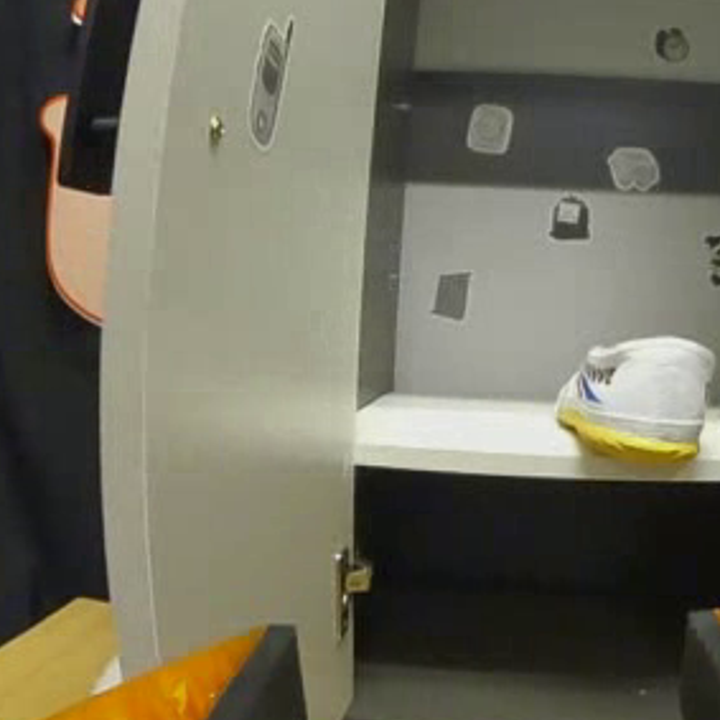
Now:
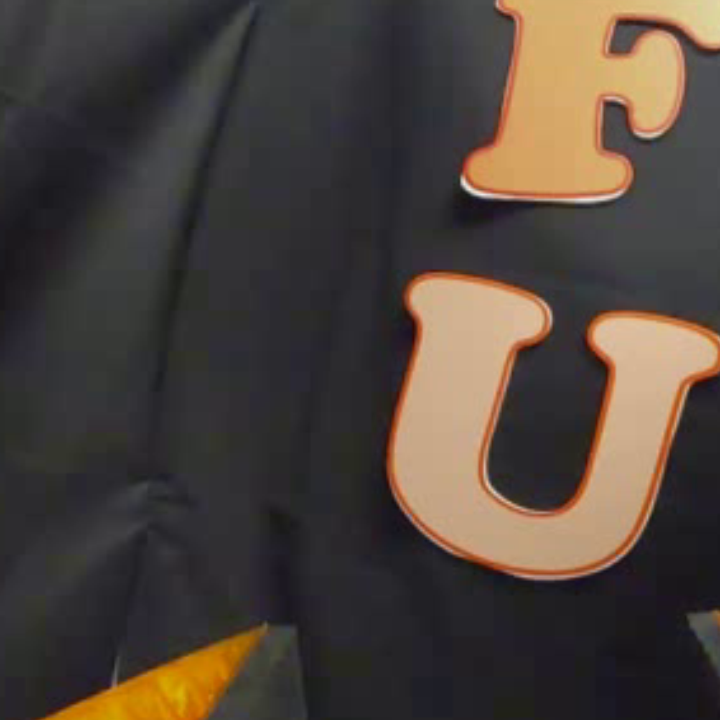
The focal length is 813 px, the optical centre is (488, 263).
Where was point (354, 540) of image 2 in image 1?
[42, 354]
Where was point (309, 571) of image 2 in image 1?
[14, 393]
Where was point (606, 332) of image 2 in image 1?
hidden
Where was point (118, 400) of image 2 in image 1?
out of view
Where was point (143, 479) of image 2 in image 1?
out of view
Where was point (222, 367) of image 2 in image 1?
out of view
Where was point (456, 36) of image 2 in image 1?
out of view
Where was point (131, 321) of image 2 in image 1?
out of view
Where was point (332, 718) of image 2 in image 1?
[67, 525]
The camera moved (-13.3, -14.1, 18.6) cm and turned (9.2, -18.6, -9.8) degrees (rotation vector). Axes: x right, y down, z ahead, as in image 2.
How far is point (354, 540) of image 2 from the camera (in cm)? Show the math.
Match in image 1: (42, 354)
Lens distortion: too large to triangulate
Depth by eye ≈ 86.8 cm
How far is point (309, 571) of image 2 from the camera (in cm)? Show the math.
Match in image 1: (14, 393)
Lens distortion: too large to triangulate
Depth by eye ≈ 88.0 cm
